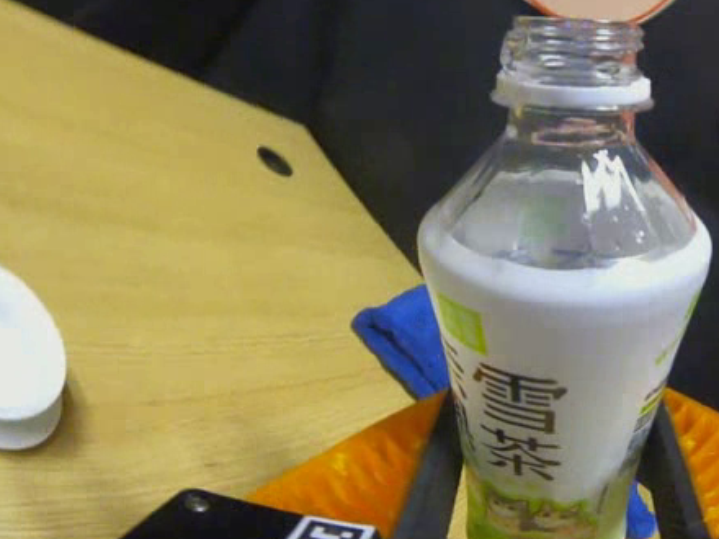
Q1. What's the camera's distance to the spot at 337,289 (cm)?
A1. 47.5 centimetres

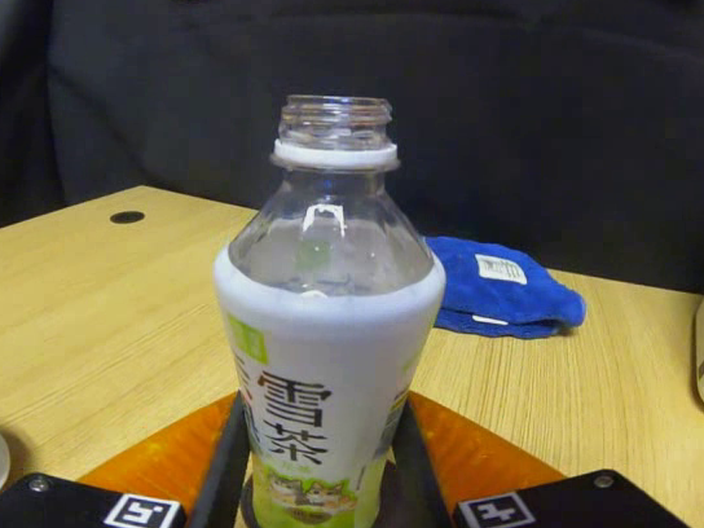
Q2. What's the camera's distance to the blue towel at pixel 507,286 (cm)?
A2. 32.0 centimetres

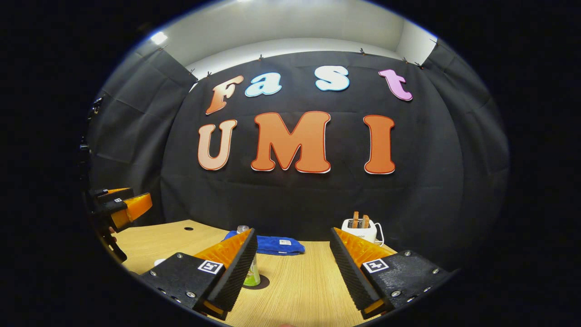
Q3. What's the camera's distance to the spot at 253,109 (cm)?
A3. 63.4 centimetres

